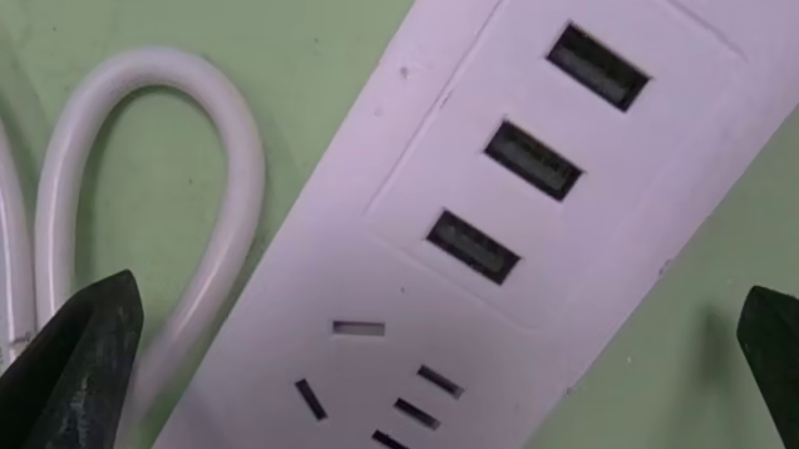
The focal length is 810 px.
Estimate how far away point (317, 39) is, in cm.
13.5
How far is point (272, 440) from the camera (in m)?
0.12
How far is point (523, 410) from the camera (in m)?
0.12
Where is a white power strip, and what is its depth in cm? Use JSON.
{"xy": [640, 8], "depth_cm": 9.9}
